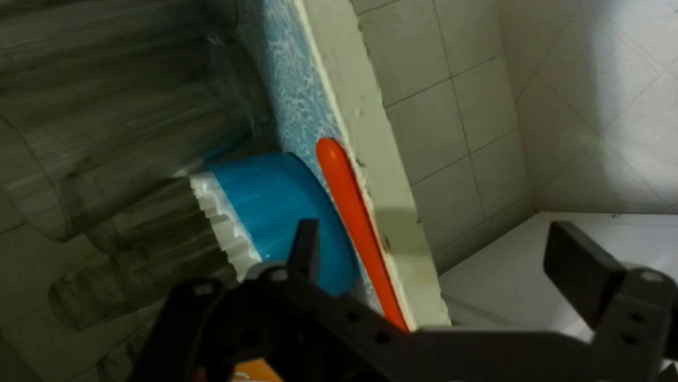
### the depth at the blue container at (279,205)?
It's about 22.4 centimeters away.

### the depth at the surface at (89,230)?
It's about 24.4 centimeters away.

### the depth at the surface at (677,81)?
It's about 38.6 centimeters away.

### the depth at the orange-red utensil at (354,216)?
It's about 19.1 centimeters away.

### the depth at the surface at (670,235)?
It's about 39.9 centimeters away.

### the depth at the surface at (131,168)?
It's about 24.1 centimeters away.

